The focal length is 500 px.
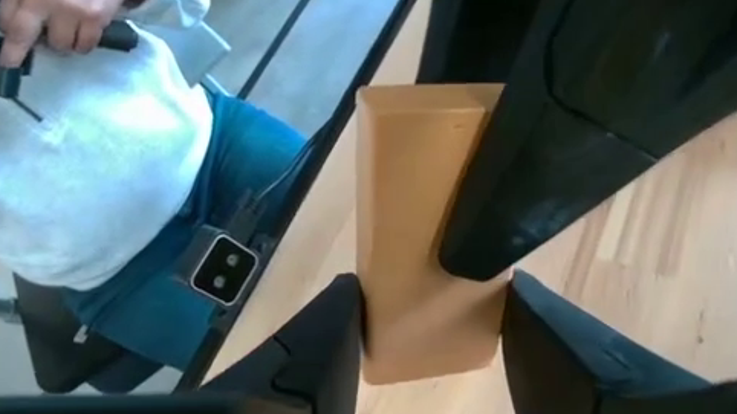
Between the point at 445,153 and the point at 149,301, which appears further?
the point at 149,301

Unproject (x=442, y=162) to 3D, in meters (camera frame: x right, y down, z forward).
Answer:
(0.012, -0.007, 0.081)

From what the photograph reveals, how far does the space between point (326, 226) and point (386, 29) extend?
21.5 centimetres

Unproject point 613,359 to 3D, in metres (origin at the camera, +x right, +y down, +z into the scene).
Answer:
(0.034, 0.021, 0.067)

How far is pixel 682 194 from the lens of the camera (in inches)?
10.63

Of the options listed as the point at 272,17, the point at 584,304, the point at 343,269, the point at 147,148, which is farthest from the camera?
the point at 272,17

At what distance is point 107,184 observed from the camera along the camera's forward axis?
2.341ft

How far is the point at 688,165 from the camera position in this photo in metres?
0.276

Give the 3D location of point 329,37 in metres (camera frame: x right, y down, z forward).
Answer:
(-0.157, -0.693, 2.031)

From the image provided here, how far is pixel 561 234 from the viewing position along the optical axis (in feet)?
0.959

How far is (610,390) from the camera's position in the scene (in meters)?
0.059

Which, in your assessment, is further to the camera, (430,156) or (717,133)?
(717,133)

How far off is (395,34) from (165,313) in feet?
1.999

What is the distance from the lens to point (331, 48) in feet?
6.513

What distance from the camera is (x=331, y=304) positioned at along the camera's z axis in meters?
0.088

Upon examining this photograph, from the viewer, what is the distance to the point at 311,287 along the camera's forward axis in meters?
0.362

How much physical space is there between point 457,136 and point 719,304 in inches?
9.03

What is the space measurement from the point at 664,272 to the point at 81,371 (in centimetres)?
99.4

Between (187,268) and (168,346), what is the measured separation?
561 mm

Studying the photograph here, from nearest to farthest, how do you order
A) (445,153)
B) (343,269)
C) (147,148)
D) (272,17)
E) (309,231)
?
(445,153), (343,269), (309,231), (147,148), (272,17)

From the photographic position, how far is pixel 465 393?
0.272 m

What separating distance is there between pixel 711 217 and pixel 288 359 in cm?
27.1

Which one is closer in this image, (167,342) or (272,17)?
(167,342)
